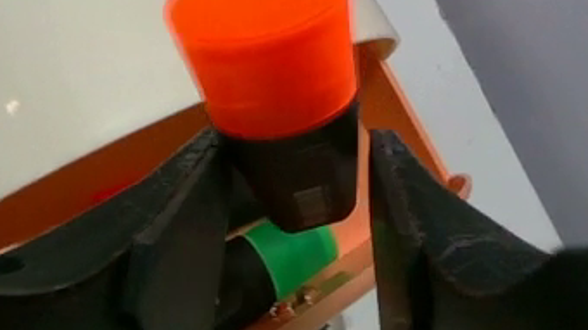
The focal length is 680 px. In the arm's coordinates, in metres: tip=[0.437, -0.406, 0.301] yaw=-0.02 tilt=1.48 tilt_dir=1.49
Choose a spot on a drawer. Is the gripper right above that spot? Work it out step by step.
Drawer: pixel (388, 97)
Spot straight below the gripper: (298, 143)
Offset right in the image ≈ 0.090 m
Offset up in the image ≈ 0.080 m
Image right, in the arm's axes = (cos(yaw), sin(yaw)) = (cos(-0.02), sin(-0.02)) = (1.000, -0.020)
Image up, in the arm's axes = (-sin(yaw), cos(yaw)) = (0.020, 1.000)
Move = offset right * image right + offset up * image up = 0.090 * (1.000, -0.020) + 0.080 * (0.020, 1.000) = (0.092, 0.078) m
Goal = tip + move = (0.437, -0.406) + (0.092, 0.078) = (0.529, -0.328) m
Distance to move = sqrt(0.092^2 + 0.078^2) = 0.121 m
Lined up (within 0.02 m)? 0.121 >= 0.02, so no
